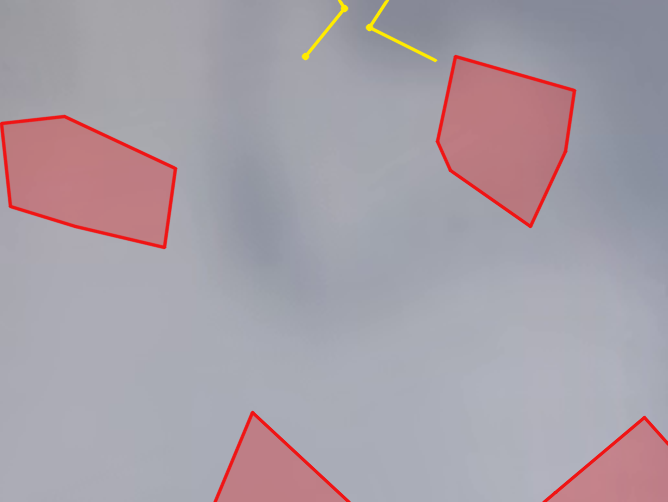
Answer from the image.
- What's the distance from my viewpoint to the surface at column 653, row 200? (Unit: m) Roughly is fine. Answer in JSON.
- {"answer_m": 0.28}
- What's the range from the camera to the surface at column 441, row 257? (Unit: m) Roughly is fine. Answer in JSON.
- {"answer_m": 0.29}
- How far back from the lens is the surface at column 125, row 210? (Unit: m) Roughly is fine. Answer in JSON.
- {"answer_m": 0.30}
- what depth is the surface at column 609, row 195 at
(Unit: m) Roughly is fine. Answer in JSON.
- {"answer_m": 0.28}
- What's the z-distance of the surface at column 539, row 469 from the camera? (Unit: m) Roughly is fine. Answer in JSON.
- {"answer_m": 0.29}
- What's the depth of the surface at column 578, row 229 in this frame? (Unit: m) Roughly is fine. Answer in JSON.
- {"answer_m": 0.28}
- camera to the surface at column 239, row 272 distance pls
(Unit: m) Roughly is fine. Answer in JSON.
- {"answer_m": 0.30}
